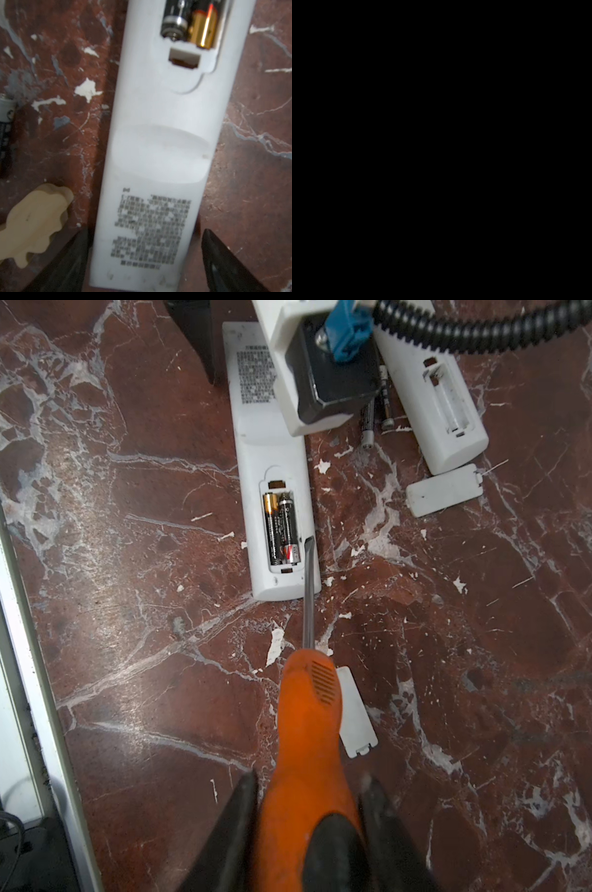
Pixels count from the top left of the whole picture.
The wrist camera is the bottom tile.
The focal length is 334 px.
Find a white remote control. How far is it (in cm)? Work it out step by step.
Pixel: (278, 453)
Opposite edges: (238, 463), (306, 456)
Apparent size = √((306 − 238)² + (463 − 456)²) = 68 px
Actual size ≈ 4.7 cm
Depth = focal length × actual size ÷ apparent size = 334 × 4.7 ÷ 68 = 23.1 cm
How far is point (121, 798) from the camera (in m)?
0.229
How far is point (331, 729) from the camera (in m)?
0.092
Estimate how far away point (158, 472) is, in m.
0.236
